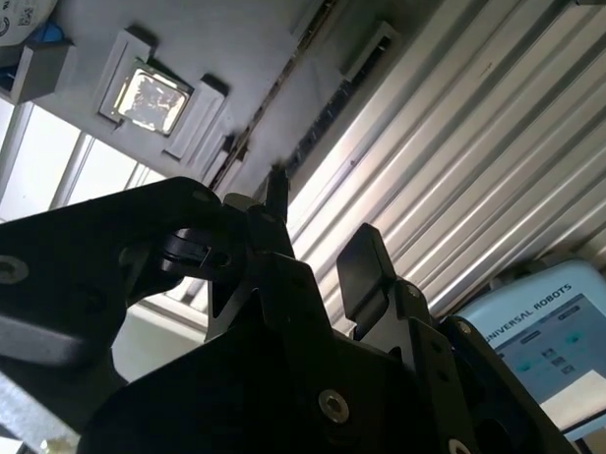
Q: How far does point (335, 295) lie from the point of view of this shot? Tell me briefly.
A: Depth: 33.3cm.
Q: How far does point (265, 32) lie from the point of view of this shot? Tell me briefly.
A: Depth: 22.3cm.
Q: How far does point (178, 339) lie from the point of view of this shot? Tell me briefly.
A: Depth: 35.5cm.
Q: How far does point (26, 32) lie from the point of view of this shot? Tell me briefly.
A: Depth: 19.7cm.
